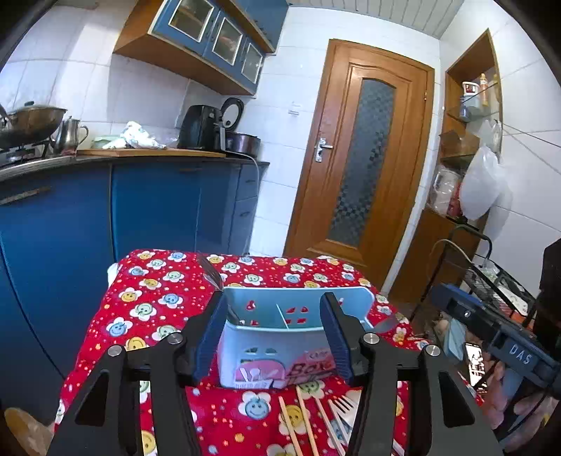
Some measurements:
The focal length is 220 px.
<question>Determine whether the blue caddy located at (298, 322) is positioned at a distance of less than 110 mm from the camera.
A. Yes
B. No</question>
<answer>B</answer>
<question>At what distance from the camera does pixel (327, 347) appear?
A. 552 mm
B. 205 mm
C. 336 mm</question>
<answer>B</answer>
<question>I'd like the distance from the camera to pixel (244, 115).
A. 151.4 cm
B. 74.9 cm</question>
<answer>A</answer>
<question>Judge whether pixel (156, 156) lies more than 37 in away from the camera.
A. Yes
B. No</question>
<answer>B</answer>
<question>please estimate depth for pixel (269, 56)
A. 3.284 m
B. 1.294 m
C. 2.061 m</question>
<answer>B</answer>
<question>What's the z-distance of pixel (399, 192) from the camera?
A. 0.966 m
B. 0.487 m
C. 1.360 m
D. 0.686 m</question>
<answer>C</answer>
